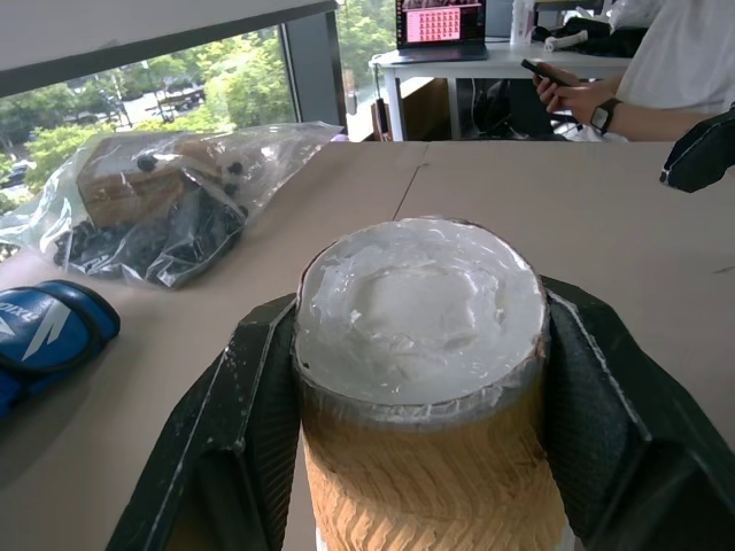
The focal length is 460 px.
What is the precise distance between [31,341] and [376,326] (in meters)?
0.292

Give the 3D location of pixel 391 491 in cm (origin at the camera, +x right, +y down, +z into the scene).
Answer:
(0.4, 3.7, 7.8)

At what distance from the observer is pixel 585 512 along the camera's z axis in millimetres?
67

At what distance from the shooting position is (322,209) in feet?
1.642

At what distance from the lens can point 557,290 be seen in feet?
0.279

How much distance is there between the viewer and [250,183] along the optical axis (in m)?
0.540

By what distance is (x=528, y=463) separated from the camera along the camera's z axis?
0.259 ft

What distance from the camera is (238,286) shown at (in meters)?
0.394

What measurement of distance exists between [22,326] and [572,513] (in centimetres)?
33.2

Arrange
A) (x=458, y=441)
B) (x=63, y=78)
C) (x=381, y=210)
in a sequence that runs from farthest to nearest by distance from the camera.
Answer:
(x=63, y=78), (x=381, y=210), (x=458, y=441)

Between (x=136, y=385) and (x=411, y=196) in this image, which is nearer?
(x=136, y=385)

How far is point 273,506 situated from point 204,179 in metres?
0.421

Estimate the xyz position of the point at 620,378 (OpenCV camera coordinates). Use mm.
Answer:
(34, 14, 61)

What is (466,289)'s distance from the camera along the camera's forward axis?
0.294ft

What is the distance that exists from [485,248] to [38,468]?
29.1 cm

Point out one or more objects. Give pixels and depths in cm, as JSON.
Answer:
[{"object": "seated person", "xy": [678, 69], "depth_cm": 86.5}]

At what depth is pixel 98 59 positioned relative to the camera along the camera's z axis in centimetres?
70.5

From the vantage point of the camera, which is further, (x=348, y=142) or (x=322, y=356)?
(x=348, y=142)
